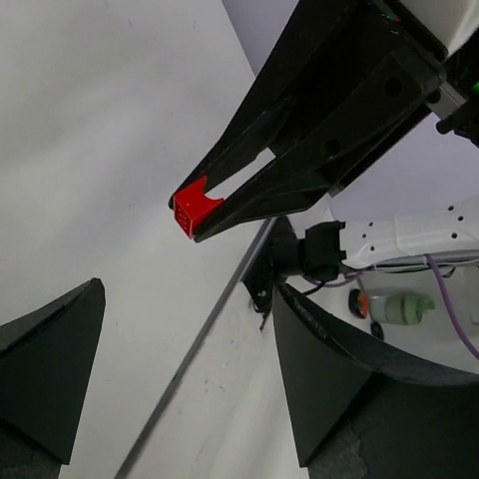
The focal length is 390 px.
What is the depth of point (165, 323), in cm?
48.0
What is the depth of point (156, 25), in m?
0.538
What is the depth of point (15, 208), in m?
0.352
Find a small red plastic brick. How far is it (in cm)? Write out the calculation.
Pixel: (194, 205)
Opposite edges: (184, 188), (205, 218)
Span in the image = √((205 − 184)² + (218 − 188)²) = 37 px
Physical span ≈ 1.7 cm
Depth = focal length × physical span ÷ span in the image = 390 × 1.7 ÷ 37 = 17.9 cm
